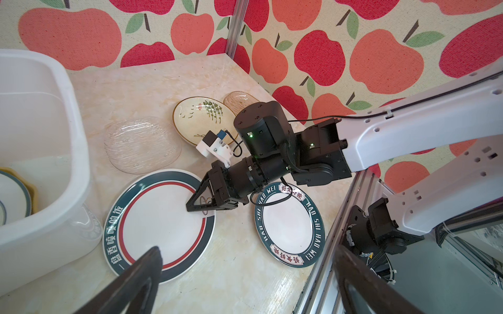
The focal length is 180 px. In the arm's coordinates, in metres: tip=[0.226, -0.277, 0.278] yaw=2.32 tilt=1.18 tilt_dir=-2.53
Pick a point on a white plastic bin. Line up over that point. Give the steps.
White plastic bin: at (42, 135)
Going straight down, the gripper lands at: (194, 292)
Gap right in the picture: about -0.276 m
Gap up in the picture: about 0.183 m
Picture right, in the arm's axes = (cos(yaw), sin(yaw)) = (cos(2.32), sin(2.32)) = (-0.681, 0.732)
Picture up, in the arm's axes = (-sin(yaw), cos(yaw)) = (-0.732, -0.681)
Move = gap right * picture right + gap up * picture up = -0.276 * (-0.681, 0.732) + 0.183 * (-0.732, -0.681) = (0.054, -0.327) m
Target = tip + move = (0.226, -0.277) + (0.054, -0.327) = (0.280, -0.604) m
Distance to move = sqrt(0.054^2 + (-0.327)^2) = 0.331 m
Lined up before moving (within 0.02 m)? 0.331 >= 0.02, so no
